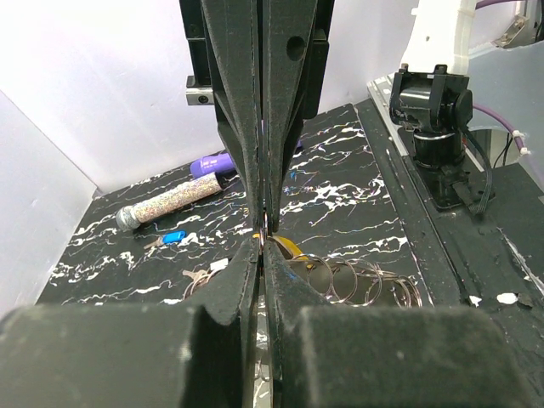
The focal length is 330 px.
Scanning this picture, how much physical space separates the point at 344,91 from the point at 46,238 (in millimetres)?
733

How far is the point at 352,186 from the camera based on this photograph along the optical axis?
53.0 centimetres

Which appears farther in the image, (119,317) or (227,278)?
(227,278)

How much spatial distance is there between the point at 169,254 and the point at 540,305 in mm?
519

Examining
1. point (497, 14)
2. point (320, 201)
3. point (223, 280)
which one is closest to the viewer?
point (223, 280)

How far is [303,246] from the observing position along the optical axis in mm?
487

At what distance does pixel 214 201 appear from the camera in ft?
2.140

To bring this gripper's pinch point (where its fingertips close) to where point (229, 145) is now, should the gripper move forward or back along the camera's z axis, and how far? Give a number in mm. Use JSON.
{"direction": "forward", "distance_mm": 38}

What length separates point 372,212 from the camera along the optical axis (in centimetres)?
47.8

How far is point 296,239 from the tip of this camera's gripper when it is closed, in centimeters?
35.6

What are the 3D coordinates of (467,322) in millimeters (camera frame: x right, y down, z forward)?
(20, 11, 33)

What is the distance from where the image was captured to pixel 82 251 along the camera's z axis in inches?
28.68

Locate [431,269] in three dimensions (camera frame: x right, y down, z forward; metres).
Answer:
(0.196, 0.074, 0.392)

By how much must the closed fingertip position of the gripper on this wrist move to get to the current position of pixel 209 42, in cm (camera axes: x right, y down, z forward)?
(-2.4, -9.3, 0.0)

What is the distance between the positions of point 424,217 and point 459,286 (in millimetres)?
108

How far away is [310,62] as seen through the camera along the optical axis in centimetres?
17.0

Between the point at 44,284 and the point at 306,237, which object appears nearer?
the point at 306,237

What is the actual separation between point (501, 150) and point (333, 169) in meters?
0.243

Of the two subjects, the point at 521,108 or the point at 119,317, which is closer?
the point at 119,317

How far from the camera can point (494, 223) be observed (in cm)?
39.5

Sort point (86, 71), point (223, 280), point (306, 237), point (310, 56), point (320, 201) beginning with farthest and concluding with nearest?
point (86, 71) > point (320, 201) > point (306, 237) > point (310, 56) > point (223, 280)

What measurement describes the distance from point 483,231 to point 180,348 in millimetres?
447

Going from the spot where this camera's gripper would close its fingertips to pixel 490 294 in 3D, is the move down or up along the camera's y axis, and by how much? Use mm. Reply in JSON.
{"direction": "down", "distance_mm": 74}

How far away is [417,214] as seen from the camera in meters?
0.452

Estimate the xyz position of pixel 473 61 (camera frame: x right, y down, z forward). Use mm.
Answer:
(398, -277, 628)

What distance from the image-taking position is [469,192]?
42.6 centimetres

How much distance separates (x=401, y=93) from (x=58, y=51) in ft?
2.167
